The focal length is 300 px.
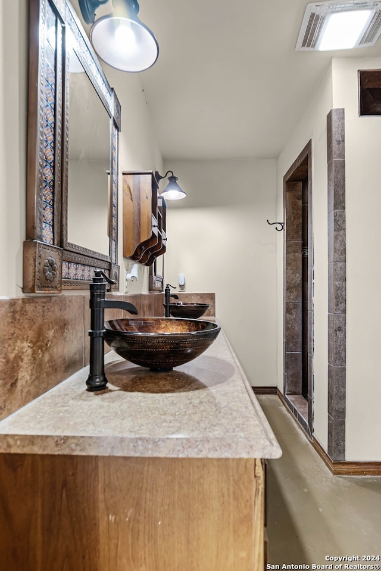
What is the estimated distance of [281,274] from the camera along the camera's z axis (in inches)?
128

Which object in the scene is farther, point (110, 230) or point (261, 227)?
point (261, 227)

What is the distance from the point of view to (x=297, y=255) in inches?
120

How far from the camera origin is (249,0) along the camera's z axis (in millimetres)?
1537

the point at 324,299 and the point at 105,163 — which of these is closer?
the point at 105,163

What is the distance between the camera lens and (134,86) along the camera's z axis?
6.44ft

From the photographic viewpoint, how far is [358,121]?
1.96 metres

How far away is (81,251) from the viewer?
3.30 ft

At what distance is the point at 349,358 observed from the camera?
6.34ft

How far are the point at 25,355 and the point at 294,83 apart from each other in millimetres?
2551

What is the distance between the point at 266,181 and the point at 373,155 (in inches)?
63.4

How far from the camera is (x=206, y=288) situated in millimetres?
3461

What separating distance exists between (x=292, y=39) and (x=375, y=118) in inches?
29.1

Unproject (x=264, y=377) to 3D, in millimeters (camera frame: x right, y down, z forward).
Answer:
(851, 1068, 3418)

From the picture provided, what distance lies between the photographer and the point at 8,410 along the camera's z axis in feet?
2.03

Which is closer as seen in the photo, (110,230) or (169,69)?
(110,230)

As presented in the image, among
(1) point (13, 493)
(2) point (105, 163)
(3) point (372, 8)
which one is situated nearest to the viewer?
(1) point (13, 493)

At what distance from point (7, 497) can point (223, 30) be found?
230cm

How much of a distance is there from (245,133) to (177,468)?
3.07 m

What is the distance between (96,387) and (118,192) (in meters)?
1.06

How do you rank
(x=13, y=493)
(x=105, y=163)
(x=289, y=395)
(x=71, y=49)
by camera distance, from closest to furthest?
(x=13, y=493) → (x=71, y=49) → (x=105, y=163) → (x=289, y=395)

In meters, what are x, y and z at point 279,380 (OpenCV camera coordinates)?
(0.99, 1.06, 3.29)

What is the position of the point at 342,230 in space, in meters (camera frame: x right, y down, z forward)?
(1.00, -0.36, 1.94)
